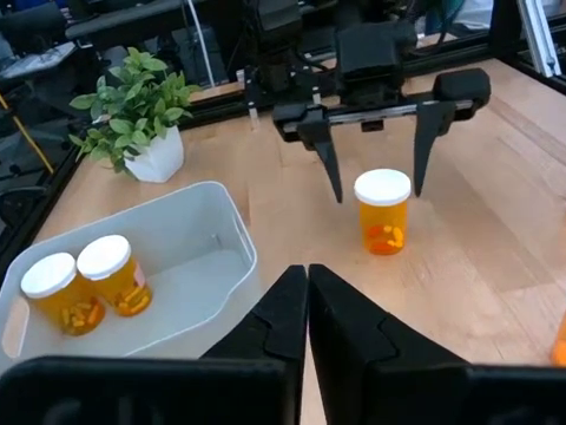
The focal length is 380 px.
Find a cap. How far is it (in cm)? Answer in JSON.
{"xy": [50, 275], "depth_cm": 32.0}
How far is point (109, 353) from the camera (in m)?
0.321
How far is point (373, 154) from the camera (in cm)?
47.2
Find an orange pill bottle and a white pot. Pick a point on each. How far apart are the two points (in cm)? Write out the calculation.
Orange pill bottle: pixel (382, 184), depth ≈ 32.2 cm
White pot: pixel (157, 163), depth ≈ 49.5 cm
Gap across the image ≈ 24.0 cm
Depth gap = 49.5 - 32.2 = 17.3 cm
Total distance = sqrt(gap across the image^2 + depth gap^2) = sqrt(24.0^2 + 17.3^2) = 29.6 cm
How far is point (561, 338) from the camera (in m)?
0.237
